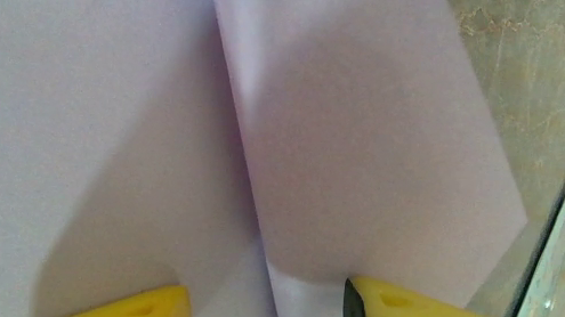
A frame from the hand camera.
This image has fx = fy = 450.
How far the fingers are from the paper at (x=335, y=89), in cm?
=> 5
